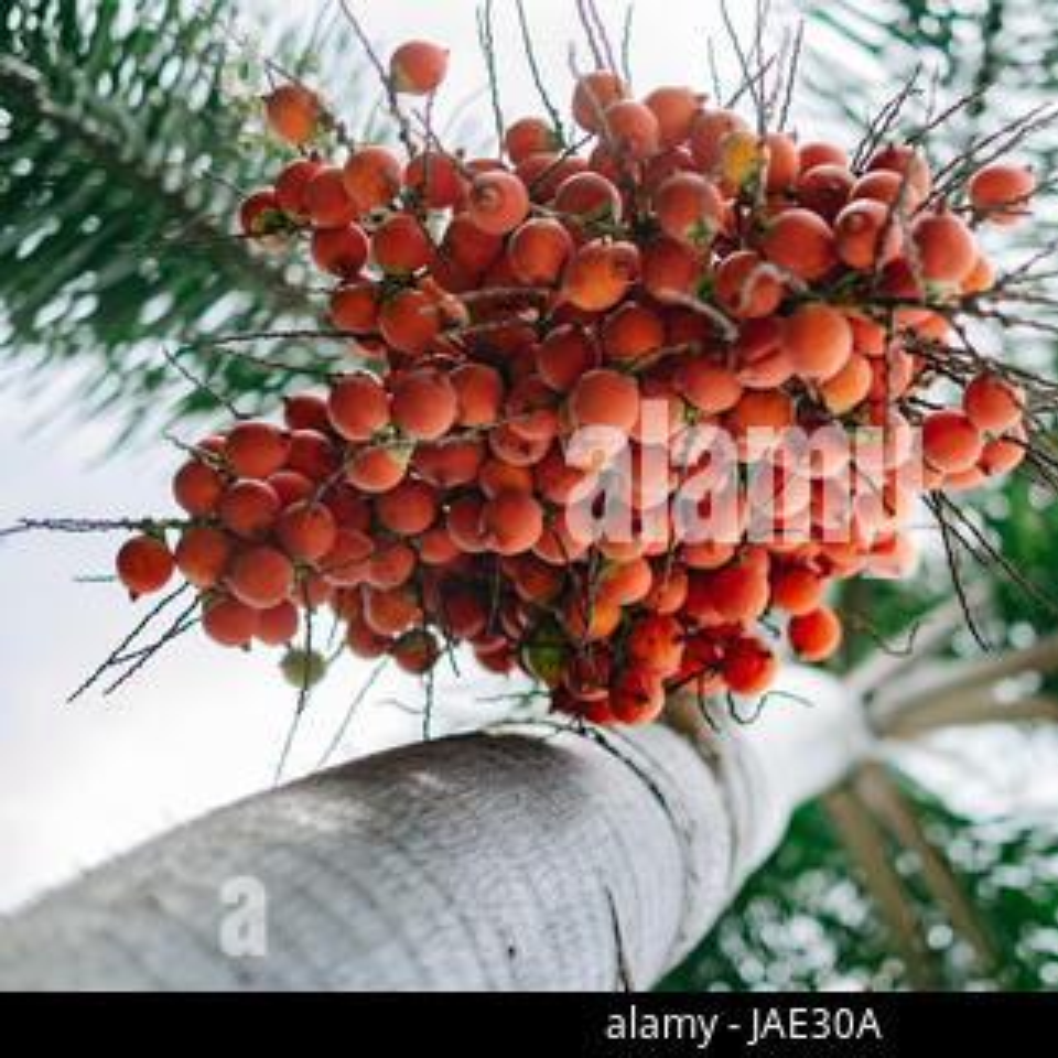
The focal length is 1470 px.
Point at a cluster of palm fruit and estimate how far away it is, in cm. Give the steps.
Location: (600, 395)
Edges: (123, 547), (990, 282)
Span in pixels = √((990 - 123)² + (547 - 282)²) = 907 px
Physical span ≈ 37.0 cm
Distance = focal length · physical span / span in pixels = 1470 · 37.0 / 907 = 60.0 cm
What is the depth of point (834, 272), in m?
0.565
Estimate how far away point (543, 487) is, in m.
0.604
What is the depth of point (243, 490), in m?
0.601
